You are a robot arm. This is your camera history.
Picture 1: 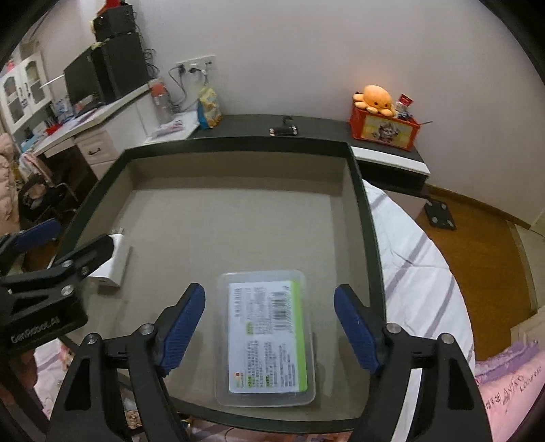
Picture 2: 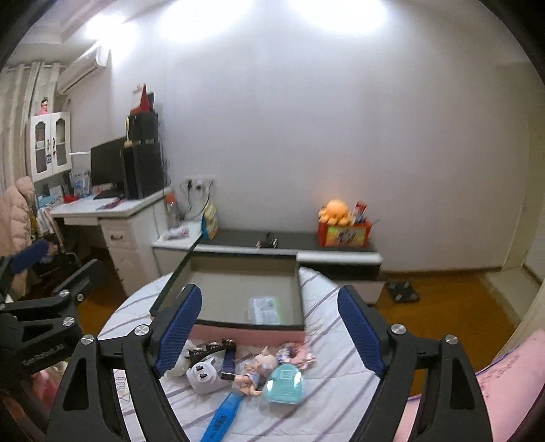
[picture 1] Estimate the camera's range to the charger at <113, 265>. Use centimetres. 15.7 centimetres, roughly.
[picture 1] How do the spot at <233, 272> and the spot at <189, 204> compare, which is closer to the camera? I'd say the spot at <233, 272>.
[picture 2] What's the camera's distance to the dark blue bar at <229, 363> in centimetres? It's about 26.8 centimetres away.
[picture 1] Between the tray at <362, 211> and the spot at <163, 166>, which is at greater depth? Farther: the spot at <163, 166>
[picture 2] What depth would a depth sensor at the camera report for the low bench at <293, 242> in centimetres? 134.8 centimetres, roughly.
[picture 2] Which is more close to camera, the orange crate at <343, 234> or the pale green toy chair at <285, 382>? I'd say the pale green toy chair.
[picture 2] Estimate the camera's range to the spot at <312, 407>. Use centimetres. Around 21.5 centimetres.
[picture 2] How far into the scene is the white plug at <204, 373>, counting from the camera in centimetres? It's 22.8 centimetres away.
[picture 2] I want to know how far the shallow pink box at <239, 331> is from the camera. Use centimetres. 31.2 centimetres or so.
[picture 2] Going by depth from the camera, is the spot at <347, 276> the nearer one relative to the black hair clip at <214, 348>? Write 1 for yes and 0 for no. 0
